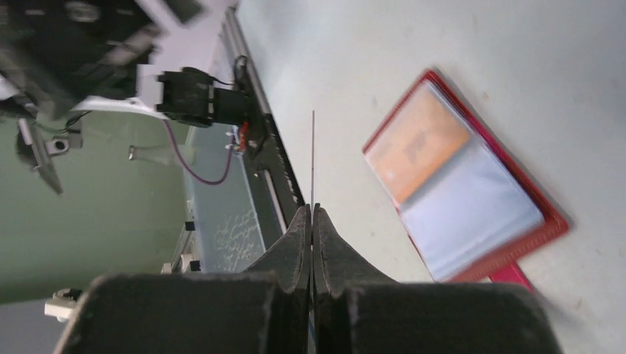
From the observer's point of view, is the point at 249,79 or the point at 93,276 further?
the point at 93,276

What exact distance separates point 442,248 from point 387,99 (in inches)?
5.86

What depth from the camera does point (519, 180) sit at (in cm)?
20.7

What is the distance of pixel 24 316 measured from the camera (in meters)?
1.70

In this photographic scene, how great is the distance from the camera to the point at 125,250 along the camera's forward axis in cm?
176.8

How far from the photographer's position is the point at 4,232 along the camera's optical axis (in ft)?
4.61

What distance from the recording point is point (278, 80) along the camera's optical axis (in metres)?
0.51

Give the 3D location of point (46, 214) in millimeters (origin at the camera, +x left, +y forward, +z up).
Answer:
(1209, 1412, -170)

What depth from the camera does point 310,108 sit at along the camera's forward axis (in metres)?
0.43

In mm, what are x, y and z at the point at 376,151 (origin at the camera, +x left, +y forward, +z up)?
(-58, 303, 24)

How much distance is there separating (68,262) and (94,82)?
6.275ft

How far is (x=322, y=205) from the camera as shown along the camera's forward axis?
1.298 feet

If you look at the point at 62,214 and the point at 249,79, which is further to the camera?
the point at 62,214

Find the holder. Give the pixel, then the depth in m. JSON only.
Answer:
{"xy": [472, 214], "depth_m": 0.225}

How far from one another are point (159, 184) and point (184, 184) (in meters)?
0.59

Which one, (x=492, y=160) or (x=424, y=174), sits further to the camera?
(x=424, y=174)

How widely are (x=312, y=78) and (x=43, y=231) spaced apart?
168.7 centimetres

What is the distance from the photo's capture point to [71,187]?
1364 millimetres
